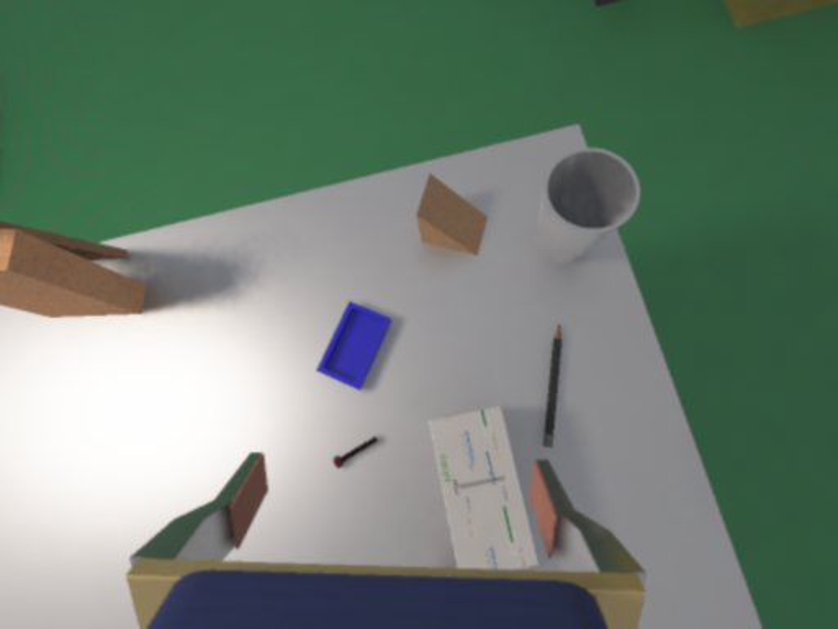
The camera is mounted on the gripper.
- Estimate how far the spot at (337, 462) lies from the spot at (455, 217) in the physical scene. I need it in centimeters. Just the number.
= 24.0
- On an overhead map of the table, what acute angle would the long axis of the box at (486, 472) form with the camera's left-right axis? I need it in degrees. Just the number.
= 79
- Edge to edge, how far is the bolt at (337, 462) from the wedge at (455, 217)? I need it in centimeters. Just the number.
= 18.5
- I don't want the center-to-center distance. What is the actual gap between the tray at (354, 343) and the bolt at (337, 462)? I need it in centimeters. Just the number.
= 4.2
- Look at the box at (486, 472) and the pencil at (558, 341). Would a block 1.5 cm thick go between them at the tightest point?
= Yes
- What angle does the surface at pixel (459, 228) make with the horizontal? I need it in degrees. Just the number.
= 46
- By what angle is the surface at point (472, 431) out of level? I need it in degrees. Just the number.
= 0
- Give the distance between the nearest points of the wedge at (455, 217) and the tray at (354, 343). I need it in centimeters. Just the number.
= 8.2
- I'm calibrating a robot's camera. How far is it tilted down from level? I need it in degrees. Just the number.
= 76
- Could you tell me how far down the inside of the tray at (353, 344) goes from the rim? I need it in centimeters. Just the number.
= 0.8
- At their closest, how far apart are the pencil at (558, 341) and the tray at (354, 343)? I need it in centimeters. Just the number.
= 14.6
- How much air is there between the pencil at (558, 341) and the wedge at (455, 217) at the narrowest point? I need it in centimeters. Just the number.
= 9.8
